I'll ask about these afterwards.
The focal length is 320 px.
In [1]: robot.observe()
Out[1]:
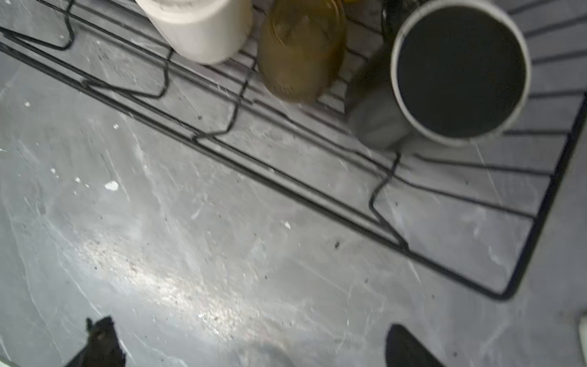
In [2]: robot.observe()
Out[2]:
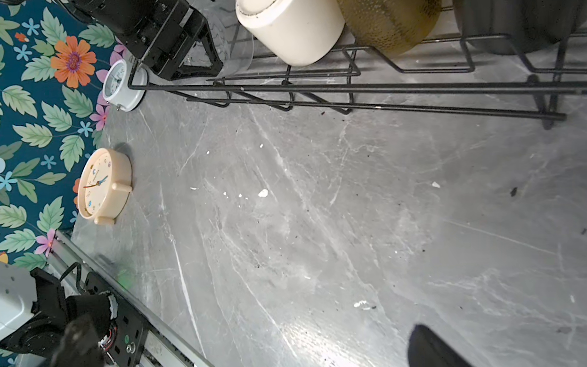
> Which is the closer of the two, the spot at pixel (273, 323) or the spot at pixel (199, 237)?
spot at pixel (273, 323)
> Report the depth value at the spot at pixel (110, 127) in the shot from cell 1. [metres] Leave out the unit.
0.291
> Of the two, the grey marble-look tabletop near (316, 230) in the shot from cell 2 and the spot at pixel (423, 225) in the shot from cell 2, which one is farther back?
grey marble-look tabletop near (316, 230) in the shot from cell 2
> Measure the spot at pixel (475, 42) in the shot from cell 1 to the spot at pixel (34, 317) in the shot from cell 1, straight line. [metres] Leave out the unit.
0.423
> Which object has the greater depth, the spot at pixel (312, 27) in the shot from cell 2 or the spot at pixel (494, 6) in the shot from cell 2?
spot at pixel (312, 27) in the shot from cell 2
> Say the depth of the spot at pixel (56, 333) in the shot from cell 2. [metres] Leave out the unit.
0.370
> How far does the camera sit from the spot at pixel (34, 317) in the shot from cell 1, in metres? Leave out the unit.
0.292
